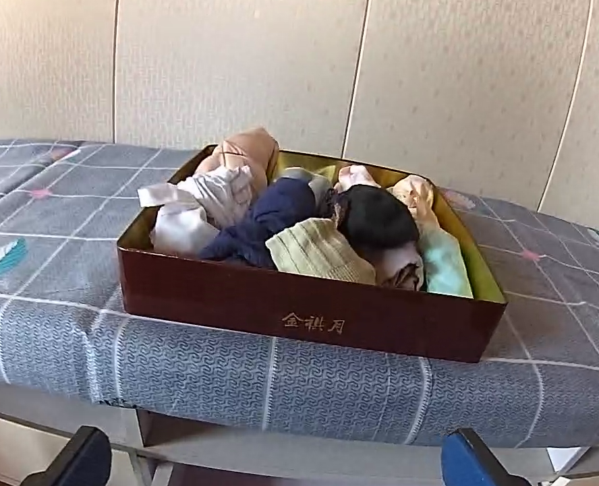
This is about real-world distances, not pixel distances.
- Tell me the distance between the spot at pixel (307,252) and the spot at pixel (270,443). A rough figure will do. Write numbers in words.
- Two hundred nine millimetres
- Tell me the distance between the spot at pixel (525,128) and the spot at pixel (94,15). A rough figure will do. Write numbers in words.
- Seven hundred twenty-six millimetres
- Tell me the distance between the spot at pixel (591,79) and the spot at pixel (519,131). A rough figure will do. Write numbers in words.
- One hundred ninety-two millimetres
- How far off is the spot at pixel (270,443) from whoever took this picture? A rough figure will do. Write numbers in words.
- Three hundred sixty-two millimetres
- The spot at pixel (519,131) or the spot at pixel (307,252), which one's closer?
- The spot at pixel (307,252)
- Check which of the spot at pixel (525,128) and the spot at pixel (133,249) is farther from the camera.
- The spot at pixel (525,128)
